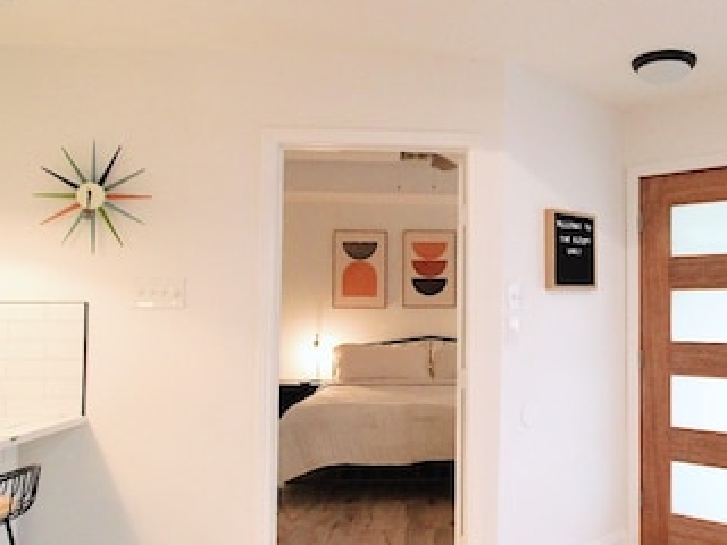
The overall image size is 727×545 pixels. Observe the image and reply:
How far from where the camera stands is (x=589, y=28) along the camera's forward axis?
7.56 feet

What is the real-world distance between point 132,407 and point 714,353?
2631 mm

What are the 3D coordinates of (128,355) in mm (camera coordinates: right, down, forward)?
(-903, 341, 2771)

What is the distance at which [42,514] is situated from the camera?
2769 millimetres

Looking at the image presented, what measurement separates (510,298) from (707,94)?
1486 millimetres

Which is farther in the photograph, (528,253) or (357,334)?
(357,334)

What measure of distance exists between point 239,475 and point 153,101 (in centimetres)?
157

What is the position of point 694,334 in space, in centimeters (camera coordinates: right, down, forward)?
(168, 32, 287)

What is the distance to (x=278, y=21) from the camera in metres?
2.49

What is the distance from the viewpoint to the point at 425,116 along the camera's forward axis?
2.66m

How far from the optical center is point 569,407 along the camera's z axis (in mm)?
2823

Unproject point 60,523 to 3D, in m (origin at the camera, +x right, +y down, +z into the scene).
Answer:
(-1.15, 1.00, 2.75)

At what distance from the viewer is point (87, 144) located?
2.84m

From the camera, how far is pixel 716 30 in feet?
7.28

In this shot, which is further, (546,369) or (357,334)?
(357,334)

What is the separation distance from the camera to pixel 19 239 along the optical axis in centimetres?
285

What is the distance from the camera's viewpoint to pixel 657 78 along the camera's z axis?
8.31 feet

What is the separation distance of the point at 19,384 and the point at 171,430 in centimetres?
60

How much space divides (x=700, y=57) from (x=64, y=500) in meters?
3.20

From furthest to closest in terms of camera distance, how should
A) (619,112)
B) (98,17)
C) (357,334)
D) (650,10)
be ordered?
(357,334) → (619,112) → (98,17) → (650,10)

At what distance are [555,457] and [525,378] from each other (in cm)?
44

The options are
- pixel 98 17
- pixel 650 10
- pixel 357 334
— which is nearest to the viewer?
pixel 650 10
